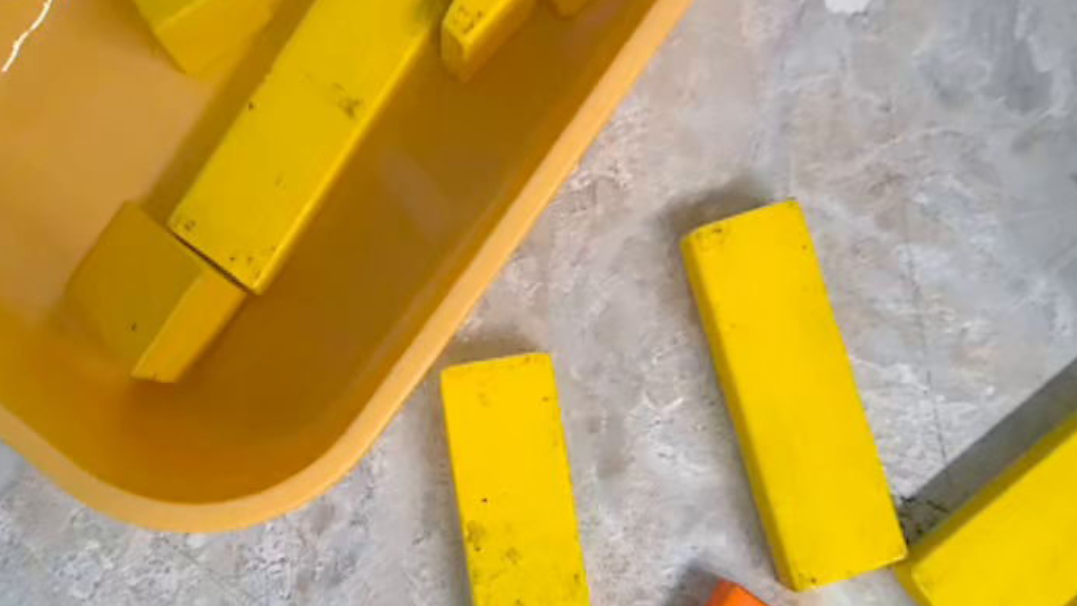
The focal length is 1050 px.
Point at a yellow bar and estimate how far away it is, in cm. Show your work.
Location: (505, 414)
Opposite edges: (466, 555), (579, 538)
Size in pixels = √((579 − 466)² + (555 − 538)²) = 114 px
Physical size ≈ 2.9 cm
Depth = focal length × physical size / size in pixels = 1050 × 2.9 / 114 = 26.7 cm
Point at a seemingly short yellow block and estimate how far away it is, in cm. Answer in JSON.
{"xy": [1068, 511], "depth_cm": 26.2}
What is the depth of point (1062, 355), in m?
0.28
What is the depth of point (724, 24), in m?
0.29
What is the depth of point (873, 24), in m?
0.29
